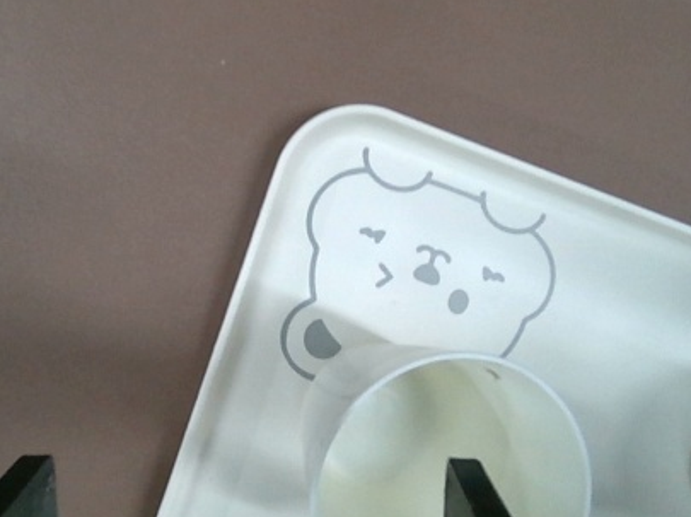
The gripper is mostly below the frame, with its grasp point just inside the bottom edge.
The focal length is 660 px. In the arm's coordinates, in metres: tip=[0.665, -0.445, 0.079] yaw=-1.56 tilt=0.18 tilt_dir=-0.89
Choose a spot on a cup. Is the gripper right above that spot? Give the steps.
Cup: at (391, 408)
Going straight down, the gripper lands at: (233, 420)
Offset right in the image ≈ 0.059 m
Offset up in the image ≈ 0.002 m
Image right, in the arm's axes = (cos(yaw), sin(yaw)) = (cos(-1.56), sin(-1.56)) = (0.011, -1.000)
Image up, in the arm's axes = (-sin(yaw), cos(yaw)) = (1.000, 0.011)
Move = offset right · image right + offset up · image up = 0.059 · (0.011, -1.000) + 0.002 · (1.000, 0.011) = (0.003, -0.059) m
Target = tip + move = (0.665, -0.445) + (0.003, -0.059) = (0.668, -0.504) m
Length of the move = √(0.003² + (-0.059)²) = 0.059 m
Lined up (within 0.02 m)? 0.059 ≥ 0.02, so no
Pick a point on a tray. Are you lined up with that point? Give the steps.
Tray: at (401, 232)
Going straight down, the gripper lands at: (233, 420)
Offset right in the image ≈ 0.064 m
Offset up in the image ≈ 0.068 m
Image right, in the arm's axes = (cos(yaw), sin(yaw)) = (cos(-1.56), sin(-1.56)) = (0.011, -1.000)
Image up, in the arm's axes = (-sin(yaw), cos(yaw)) = (1.000, 0.011)
Move = offset right · image right + offset up · image up = 0.064 · (0.011, -1.000) + 0.068 · (1.000, 0.011) = (0.069, -0.063) m
Target = tip + move = (0.665, -0.445) + (0.069, -0.063) = (0.734, -0.508) m
Length of the move = √(0.069² + (-0.063)²) = 0.093 m
Lined up (within 0.02 m)? 0.093 ≥ 0.02, so no
